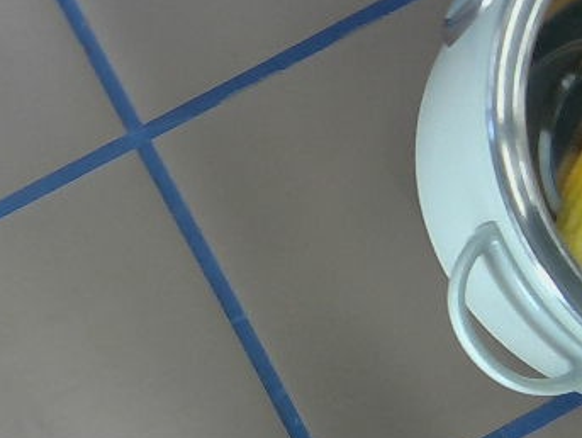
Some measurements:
Compared with point (x=123, y=425), is point (x=481, y=2) closer to the camera? Answer yes or no.
Yes.
how far apart point (x=190, y=184) and point (x=67, y=82)
9.2 centimeters.
Guess how far point (x=224, y=109) is from the lens.
44.1 centimeters.
How far from the camera would you say point (x=67, y=82) is?
43.8 centimeters.
I'd like the distance from the camera to point (x=190, y=184).
43.5 centimeters.
